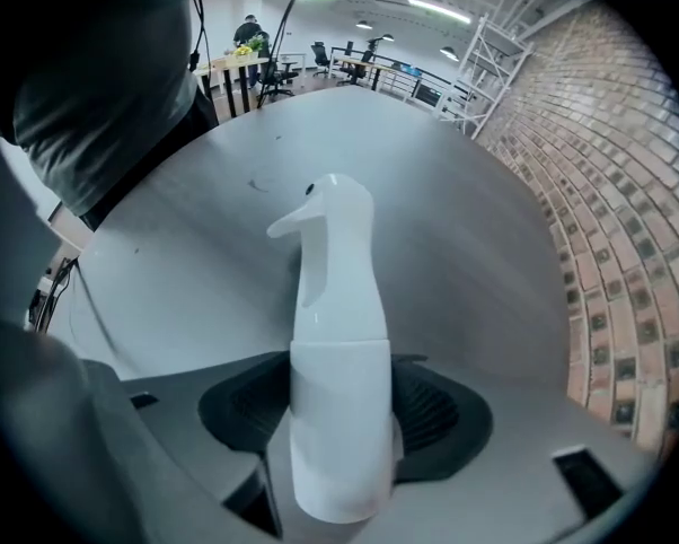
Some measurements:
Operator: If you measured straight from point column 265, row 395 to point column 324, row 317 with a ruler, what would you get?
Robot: 1.8 inches
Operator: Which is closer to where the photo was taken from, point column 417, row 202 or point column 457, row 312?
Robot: Point column 457, row 312
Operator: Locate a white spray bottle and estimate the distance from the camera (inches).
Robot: column 335, row 324, 3.2 inches
